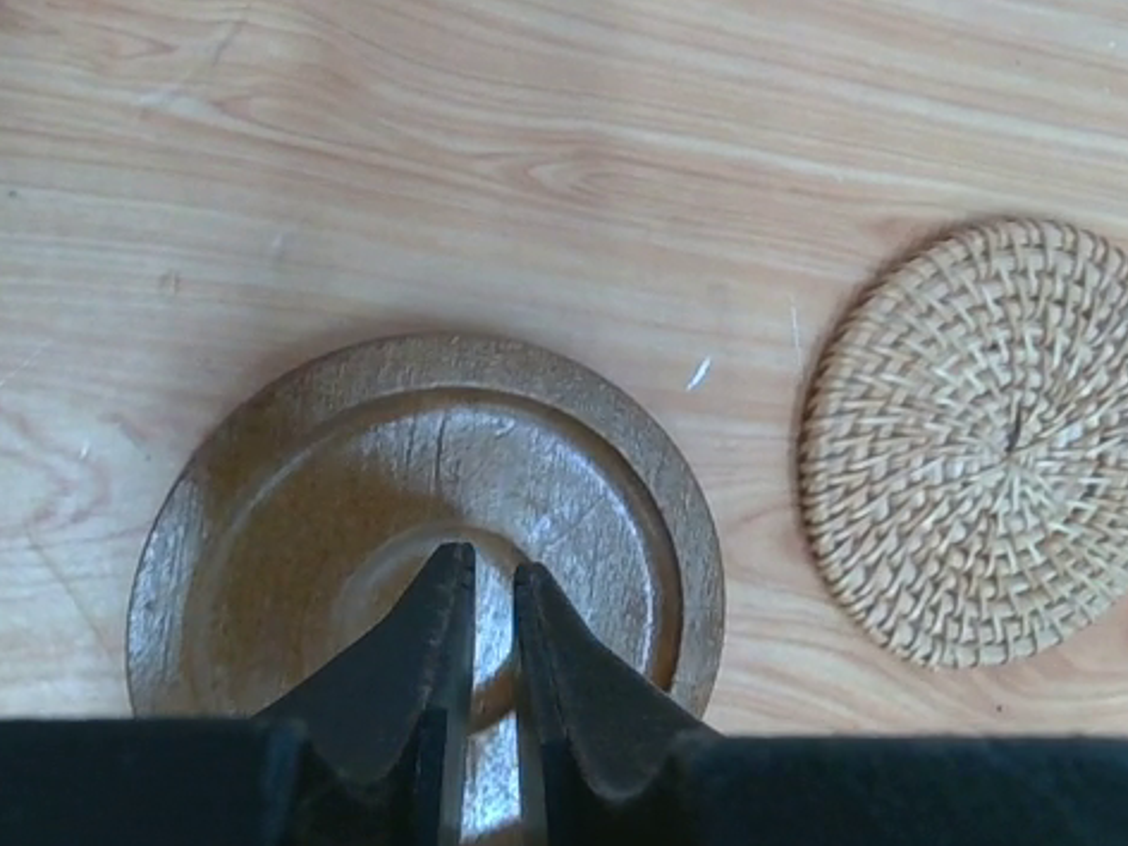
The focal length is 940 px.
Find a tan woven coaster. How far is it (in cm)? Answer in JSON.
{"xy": [997, 417], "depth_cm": 20.3}
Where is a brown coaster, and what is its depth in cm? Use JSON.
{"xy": [402, 445], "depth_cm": 16.4}
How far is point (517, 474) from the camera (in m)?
0.170
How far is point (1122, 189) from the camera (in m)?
0.204
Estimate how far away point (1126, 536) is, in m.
0.217
